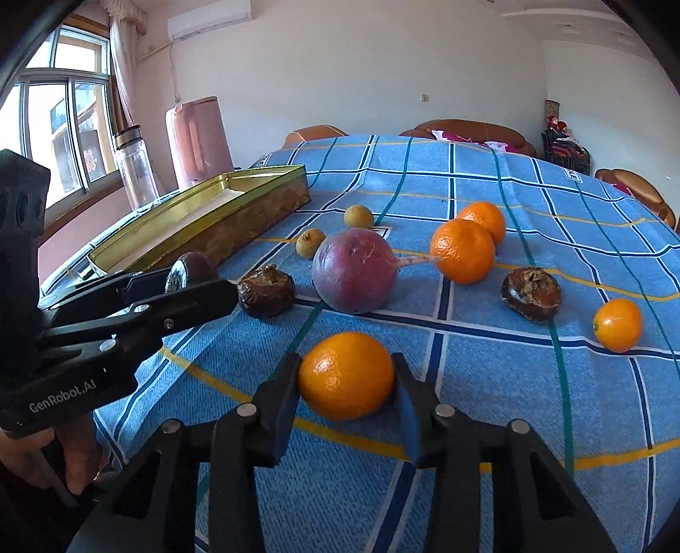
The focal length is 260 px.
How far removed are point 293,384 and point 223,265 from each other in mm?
181

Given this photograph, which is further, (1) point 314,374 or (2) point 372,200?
(2) point 372,200

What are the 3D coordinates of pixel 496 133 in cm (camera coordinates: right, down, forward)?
(182.9, -190.0, 229.0)

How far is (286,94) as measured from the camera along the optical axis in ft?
6.229

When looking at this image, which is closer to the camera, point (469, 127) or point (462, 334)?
point (462, 334)

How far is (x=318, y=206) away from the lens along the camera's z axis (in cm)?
32.9

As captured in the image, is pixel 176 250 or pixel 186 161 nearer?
pixel 176 250

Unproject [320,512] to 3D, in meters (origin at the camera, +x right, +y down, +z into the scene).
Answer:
(-0.009, 0.085, 0.074)

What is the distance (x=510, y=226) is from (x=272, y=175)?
341mm

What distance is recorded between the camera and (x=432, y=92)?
2143 mm

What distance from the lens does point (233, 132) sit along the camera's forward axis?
6.486 ft

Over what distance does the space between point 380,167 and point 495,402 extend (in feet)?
1.317

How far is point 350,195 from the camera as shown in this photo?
348mm

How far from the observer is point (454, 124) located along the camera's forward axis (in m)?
2.238

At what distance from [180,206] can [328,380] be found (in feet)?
1.329

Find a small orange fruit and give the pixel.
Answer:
(618,325)

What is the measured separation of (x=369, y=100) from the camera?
6.939 ft

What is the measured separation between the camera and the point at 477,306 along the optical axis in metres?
0.154
